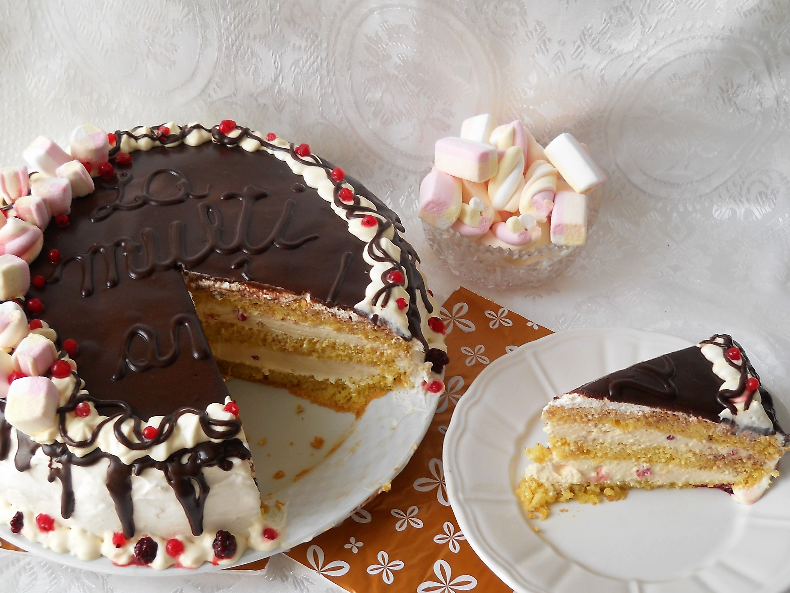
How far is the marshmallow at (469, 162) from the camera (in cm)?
63.5
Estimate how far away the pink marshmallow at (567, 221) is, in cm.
68.0
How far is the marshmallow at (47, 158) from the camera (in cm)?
60.7
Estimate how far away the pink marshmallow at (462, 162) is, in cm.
63.5
